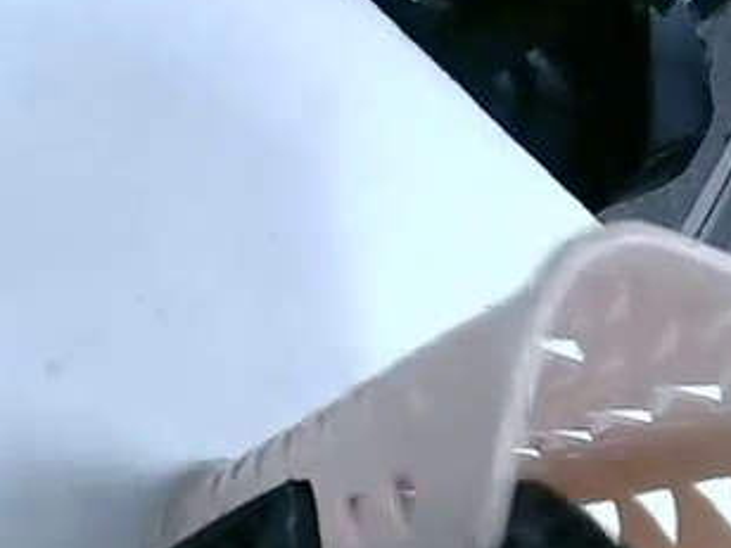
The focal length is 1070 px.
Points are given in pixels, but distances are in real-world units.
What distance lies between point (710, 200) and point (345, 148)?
1.206 m

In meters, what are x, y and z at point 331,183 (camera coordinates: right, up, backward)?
(-0.010, 0.026, -0.320)

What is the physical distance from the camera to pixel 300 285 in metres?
0.306

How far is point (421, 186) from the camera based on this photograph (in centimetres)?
33.3

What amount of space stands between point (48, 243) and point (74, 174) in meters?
0.021

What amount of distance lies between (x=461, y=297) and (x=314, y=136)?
0.065 metres

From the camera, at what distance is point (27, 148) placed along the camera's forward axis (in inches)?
11.10

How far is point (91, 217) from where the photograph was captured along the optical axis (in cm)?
28.4

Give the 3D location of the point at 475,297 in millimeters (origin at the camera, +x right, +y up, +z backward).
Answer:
(34, -7, -329)

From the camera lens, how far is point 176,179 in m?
0.299

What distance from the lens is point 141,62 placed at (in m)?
0.306

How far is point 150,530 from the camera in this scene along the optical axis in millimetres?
267

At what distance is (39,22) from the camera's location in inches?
11.63

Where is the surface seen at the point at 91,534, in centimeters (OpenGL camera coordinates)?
(-6.7, -6.3, -25.7)

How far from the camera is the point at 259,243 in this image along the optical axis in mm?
305
